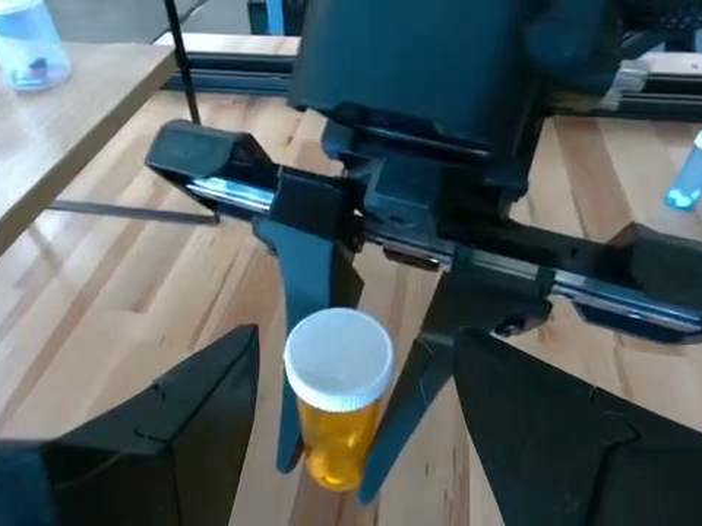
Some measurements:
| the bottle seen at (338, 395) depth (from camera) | 10.9 cm |
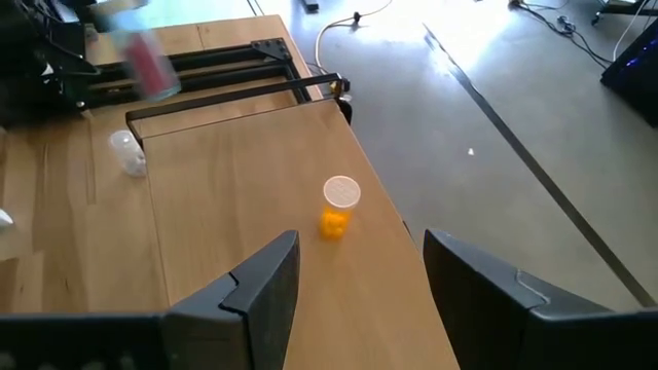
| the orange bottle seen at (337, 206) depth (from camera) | 22.7 cm |
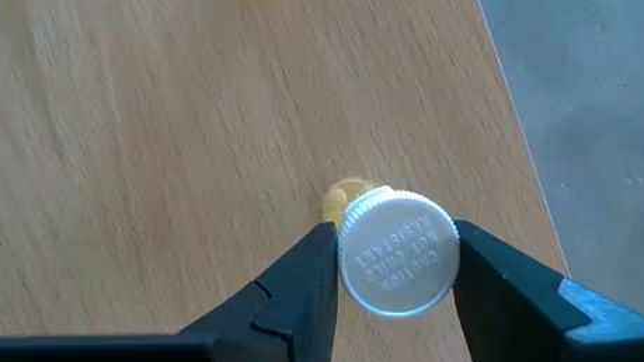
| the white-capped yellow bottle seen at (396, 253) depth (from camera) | 9.4 cm |
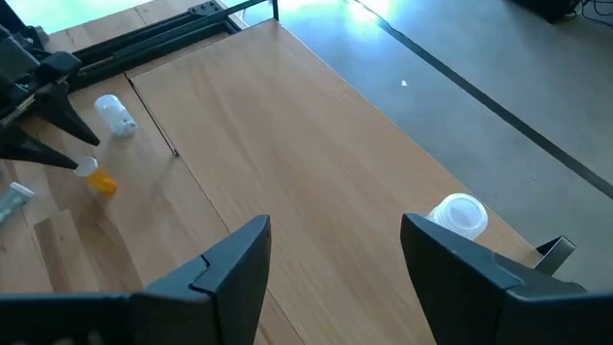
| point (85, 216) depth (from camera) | 42.3 cm |
